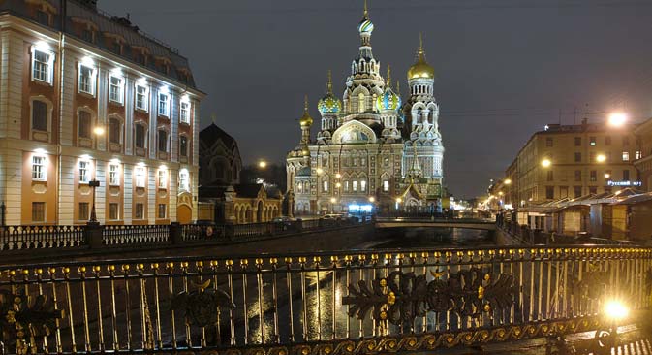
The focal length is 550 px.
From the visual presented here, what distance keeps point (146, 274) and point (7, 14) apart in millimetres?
24814

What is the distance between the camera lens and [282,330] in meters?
16.8

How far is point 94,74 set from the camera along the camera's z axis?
32688mm

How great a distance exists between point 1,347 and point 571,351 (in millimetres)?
8373

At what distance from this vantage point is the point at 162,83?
39.6 metres

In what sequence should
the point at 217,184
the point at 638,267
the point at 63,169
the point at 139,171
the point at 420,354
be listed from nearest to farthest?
the point at 420,354, the point at 638,267, the point at 63,169, the point at 139,171, the point at 217,184

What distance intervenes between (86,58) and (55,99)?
3.55 meters

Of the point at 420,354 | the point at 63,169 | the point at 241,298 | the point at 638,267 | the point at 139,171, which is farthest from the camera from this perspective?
the point at 139,171

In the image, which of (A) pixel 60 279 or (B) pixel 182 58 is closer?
(A) pixel 60 279

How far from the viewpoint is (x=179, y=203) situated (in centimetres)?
4228

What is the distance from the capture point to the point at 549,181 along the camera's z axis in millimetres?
77688

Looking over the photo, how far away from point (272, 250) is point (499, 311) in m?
29.4

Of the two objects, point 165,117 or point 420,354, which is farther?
point 165,117

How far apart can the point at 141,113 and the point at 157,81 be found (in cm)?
297

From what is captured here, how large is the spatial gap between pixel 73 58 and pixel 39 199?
8.20m

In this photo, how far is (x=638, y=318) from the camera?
998 cm

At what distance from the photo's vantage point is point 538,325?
335 inches

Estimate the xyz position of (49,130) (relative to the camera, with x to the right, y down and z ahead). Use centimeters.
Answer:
(-1483, -252, 2939)

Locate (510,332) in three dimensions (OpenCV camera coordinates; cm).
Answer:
(278, 233, 827)

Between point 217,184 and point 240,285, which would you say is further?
point 217,184

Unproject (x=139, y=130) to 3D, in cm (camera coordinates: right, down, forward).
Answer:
(-1276, -321, 3734)

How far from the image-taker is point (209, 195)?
57.3 m

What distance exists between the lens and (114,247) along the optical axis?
73.4ft
